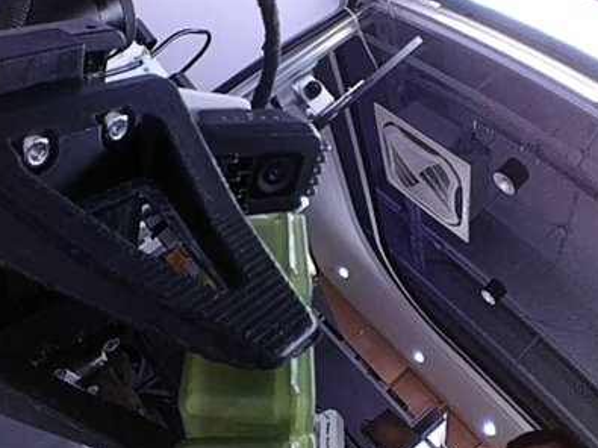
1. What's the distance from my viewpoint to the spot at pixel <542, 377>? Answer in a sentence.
The spot at pixel <542, 377> is at a depth of 423.6 cm.
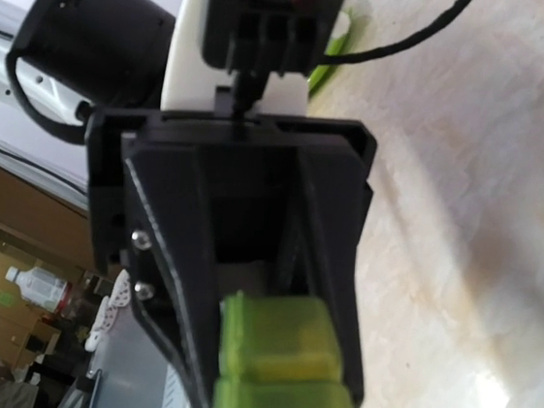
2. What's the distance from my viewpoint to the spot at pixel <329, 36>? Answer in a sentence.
The spot at pixel <329, 36> is at a depth of 13.4 cm.
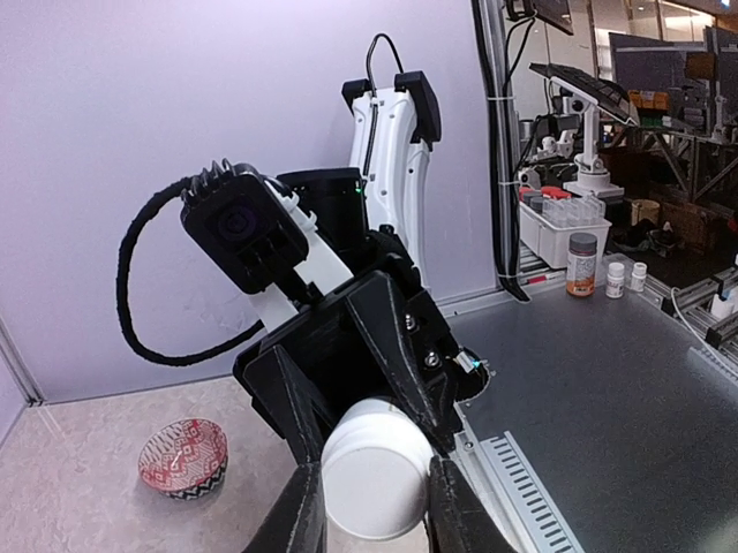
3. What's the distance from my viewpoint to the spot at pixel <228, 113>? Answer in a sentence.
The spot at pixel <228, 113> is at a depth of 55.3 cm.
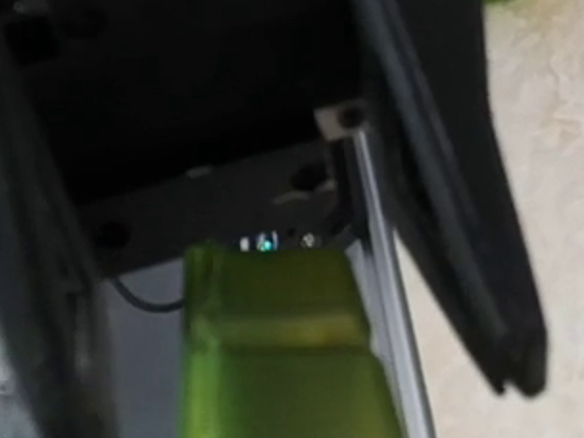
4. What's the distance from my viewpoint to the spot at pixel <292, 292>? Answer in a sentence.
The spot at pixel <292, 292> is at a depth of 12.7 cm.
